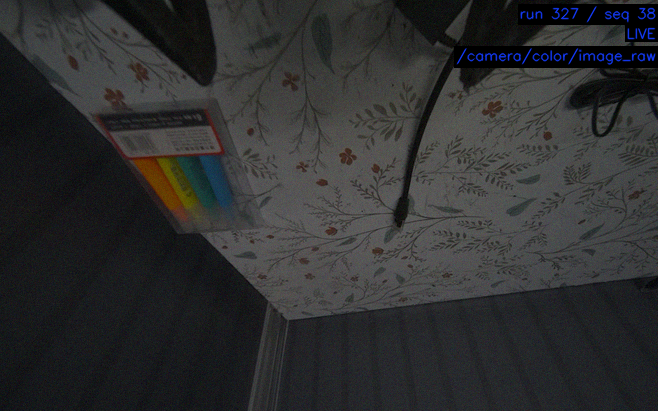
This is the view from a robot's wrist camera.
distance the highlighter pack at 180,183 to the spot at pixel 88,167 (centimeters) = 10
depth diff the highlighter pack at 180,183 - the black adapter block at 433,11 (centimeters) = 10
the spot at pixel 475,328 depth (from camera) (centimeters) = 42
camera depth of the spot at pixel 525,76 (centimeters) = 19
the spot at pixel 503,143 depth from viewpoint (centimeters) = 23
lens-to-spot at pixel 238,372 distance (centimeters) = 41
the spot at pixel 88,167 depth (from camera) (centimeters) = 26
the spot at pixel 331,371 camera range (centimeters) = 45
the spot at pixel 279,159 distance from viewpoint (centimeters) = 25
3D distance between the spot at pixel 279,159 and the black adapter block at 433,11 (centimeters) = 16
